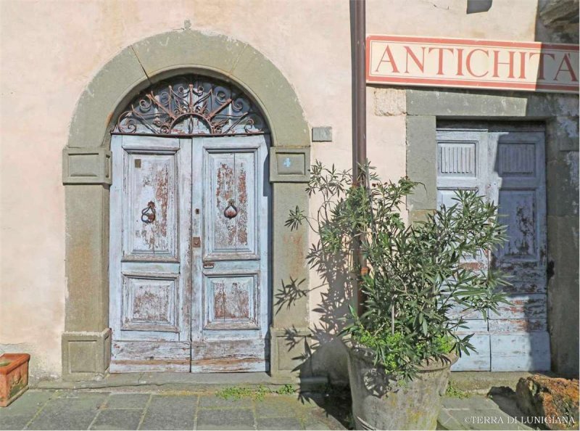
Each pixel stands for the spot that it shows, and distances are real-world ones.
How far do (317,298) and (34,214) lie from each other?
2.47 meters

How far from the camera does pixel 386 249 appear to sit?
3285 millimetres

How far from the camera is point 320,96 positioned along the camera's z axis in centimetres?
394

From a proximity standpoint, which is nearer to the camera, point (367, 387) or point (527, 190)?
point (367, 387)

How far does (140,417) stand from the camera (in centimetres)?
341

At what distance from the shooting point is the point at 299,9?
3.93 metres

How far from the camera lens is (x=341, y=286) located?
12.9 feet

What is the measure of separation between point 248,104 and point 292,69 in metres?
0.50

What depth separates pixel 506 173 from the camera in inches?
166

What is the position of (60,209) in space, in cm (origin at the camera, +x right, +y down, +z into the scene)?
(-192, -5, 391)

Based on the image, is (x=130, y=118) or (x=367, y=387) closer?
(x=367, y=387)

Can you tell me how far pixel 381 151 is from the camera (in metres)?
3.95

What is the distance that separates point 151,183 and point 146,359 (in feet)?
5.07

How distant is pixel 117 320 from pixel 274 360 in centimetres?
143

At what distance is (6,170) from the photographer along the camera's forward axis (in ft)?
12.8

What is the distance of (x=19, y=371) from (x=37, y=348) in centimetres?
24

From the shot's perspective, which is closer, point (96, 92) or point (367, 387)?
point (367, 387)

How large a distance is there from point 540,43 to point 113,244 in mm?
4070

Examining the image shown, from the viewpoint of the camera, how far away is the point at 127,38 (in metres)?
3.91

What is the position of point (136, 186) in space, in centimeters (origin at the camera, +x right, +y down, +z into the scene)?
(-135, -25, 411)

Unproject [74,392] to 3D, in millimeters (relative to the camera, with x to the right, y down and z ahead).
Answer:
(-1748, 1430, 3783)
